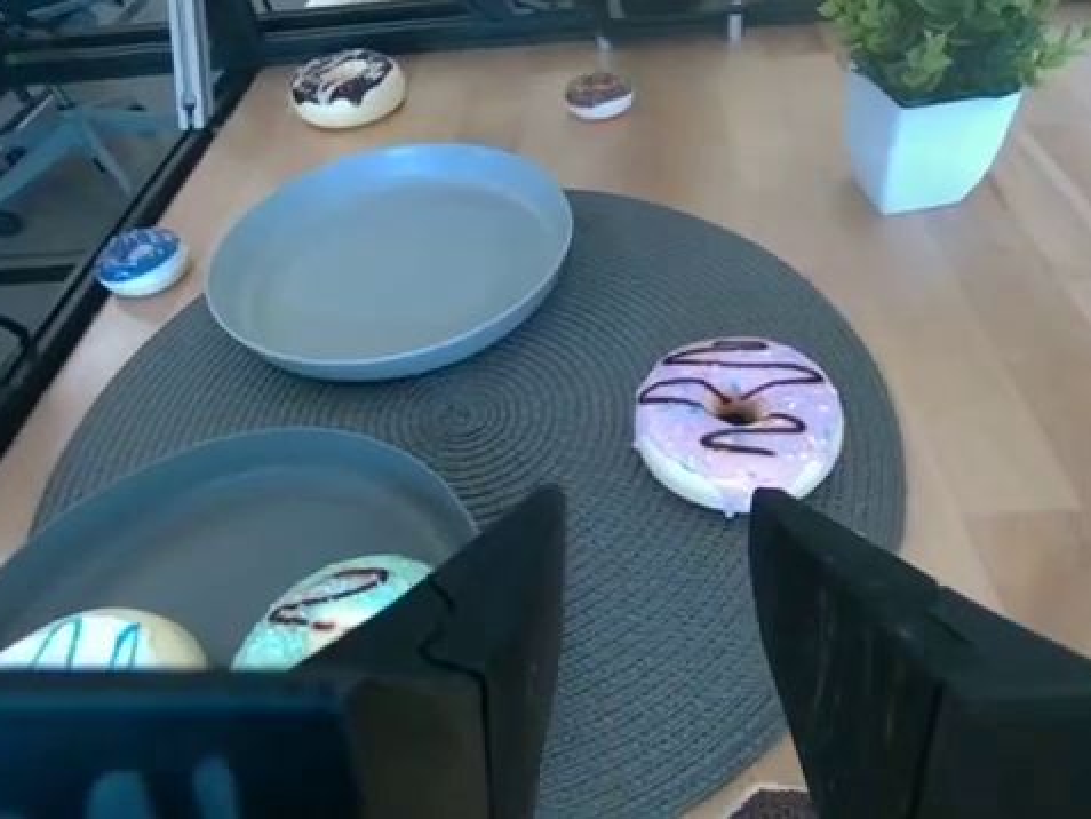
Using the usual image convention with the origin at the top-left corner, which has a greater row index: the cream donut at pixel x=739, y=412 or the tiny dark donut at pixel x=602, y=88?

The cream donut

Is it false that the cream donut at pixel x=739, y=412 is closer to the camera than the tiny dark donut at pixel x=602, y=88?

No

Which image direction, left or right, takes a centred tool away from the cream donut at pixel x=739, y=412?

Left

